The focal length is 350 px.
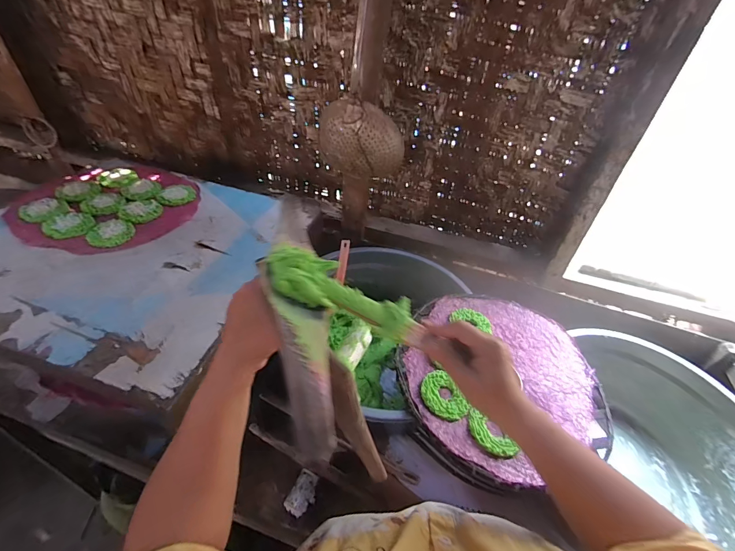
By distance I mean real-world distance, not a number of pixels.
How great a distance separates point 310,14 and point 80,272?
0.680 metres

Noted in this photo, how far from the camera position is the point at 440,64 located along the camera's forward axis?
2.466 ft

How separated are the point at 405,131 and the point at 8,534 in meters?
1.619

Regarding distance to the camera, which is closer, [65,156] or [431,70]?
[431,70]

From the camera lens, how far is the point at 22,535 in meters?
1.051

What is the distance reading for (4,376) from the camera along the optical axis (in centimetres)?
65.3

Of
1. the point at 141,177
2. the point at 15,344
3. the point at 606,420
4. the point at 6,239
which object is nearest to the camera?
the point at 15,344

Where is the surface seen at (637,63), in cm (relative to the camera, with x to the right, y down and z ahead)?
(49.1, -38.6, 63.6)

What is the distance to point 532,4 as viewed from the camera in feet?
2.141

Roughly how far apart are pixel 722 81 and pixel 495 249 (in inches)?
28.23

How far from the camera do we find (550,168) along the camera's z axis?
80.3 centimetres

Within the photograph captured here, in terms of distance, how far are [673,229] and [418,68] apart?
93.9 cm

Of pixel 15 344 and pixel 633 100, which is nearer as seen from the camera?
pixel 15 344

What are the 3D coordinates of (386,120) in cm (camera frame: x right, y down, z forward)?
(3.7, -29.5, 66.4)

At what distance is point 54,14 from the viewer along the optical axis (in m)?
0.900

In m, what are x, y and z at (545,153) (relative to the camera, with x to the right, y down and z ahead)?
(0.403, -0.276, 0.790)

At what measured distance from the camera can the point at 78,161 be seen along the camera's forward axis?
1.158 m

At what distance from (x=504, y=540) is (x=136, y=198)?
2.903 ft

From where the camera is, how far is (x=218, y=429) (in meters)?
0.309

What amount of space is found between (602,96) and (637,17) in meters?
0.127

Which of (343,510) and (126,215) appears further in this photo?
(126,215)

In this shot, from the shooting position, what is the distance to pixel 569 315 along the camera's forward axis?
0.829 m

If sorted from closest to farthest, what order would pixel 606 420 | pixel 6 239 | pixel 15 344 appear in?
pixel 15 344, pixel 606 420, pixel 6 239
